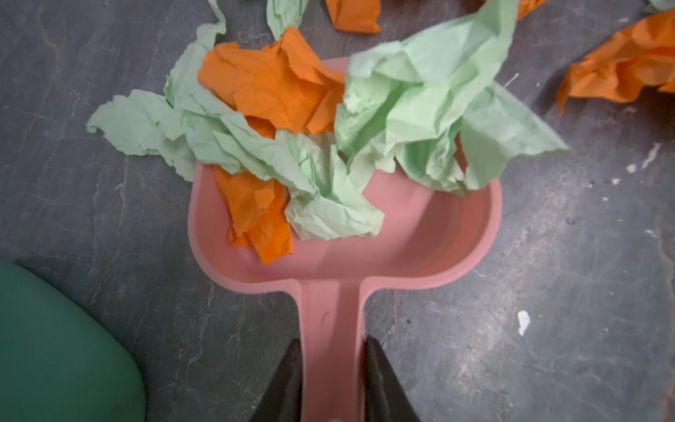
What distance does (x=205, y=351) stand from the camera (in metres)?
0.144

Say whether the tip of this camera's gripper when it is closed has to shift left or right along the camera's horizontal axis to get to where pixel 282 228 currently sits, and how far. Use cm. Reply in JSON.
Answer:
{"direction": "left", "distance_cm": 2.7}

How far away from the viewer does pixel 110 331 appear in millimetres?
155

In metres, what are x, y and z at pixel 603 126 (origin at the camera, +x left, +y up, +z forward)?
(-0.137, 0.042, 0.120)

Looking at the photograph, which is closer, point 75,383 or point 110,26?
point 75,383

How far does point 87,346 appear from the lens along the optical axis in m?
0.135

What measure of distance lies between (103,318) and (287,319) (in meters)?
0.128

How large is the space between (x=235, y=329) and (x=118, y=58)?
197mm

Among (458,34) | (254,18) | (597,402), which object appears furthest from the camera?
(254,18)

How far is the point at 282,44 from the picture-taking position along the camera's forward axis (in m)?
0.123

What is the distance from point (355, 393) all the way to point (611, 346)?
0.131 metres

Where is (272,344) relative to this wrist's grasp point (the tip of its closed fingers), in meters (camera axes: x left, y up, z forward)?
(0.036, -0.020, 0.044)

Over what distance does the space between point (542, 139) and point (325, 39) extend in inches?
5.01

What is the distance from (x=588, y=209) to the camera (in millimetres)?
119

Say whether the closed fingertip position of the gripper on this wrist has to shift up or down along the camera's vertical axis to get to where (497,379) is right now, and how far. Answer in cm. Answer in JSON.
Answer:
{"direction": "down", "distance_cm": 2.7}

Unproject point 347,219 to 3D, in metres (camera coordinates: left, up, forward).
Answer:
(-0.006, -0.002, 0.114)

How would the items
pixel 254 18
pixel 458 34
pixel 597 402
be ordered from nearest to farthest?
pixel 458 34 < pixel 597 402 < pixel 254 18

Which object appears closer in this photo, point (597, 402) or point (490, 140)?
point (490, 140)

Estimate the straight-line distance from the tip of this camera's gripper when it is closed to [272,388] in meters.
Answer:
0.031

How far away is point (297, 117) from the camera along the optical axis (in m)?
0.122

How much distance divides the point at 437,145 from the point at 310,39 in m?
0.105

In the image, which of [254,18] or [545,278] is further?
[254,18]

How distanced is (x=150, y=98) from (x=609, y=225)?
27.1 centimetres

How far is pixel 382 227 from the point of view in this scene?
12.6cm

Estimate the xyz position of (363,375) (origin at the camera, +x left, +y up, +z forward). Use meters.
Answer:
(-0.010, -0.052, 0.082)

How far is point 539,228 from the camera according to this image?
0.398ft

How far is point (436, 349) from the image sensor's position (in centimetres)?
12.5
